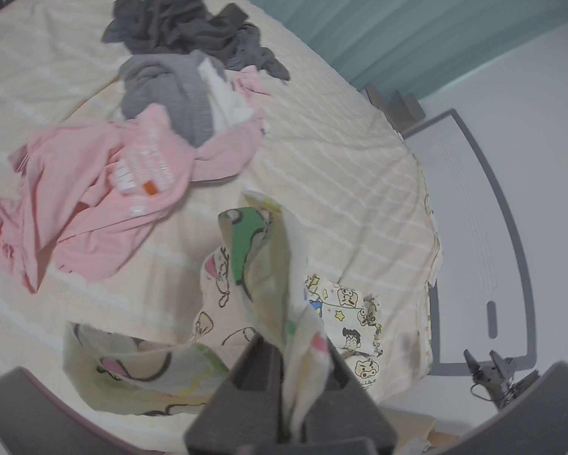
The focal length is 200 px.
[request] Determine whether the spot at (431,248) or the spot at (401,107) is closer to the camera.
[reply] The spot at (431,248)
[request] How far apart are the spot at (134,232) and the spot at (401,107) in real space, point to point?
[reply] Around 168.7 cm
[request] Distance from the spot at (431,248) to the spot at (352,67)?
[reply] Around 128.1 cm
